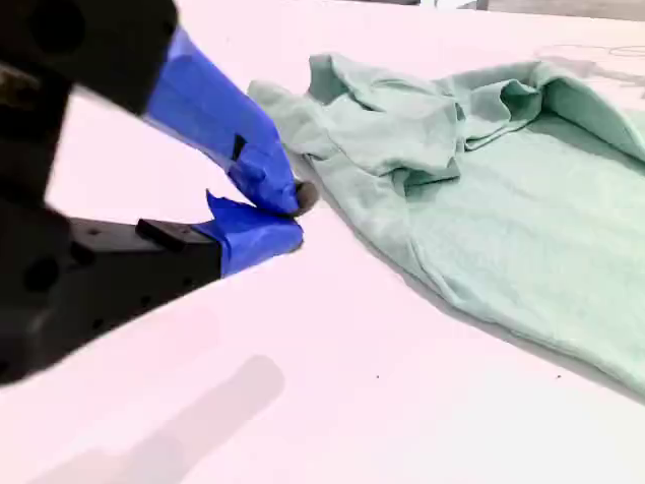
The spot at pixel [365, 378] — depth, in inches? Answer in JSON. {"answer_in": 5.5}
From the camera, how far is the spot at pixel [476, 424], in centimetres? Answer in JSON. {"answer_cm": 12.4}
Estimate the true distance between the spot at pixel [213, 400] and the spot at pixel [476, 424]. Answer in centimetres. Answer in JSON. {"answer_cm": 7.8}
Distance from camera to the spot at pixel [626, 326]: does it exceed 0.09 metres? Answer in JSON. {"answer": true}
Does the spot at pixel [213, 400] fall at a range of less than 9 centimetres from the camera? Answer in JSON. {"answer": false}
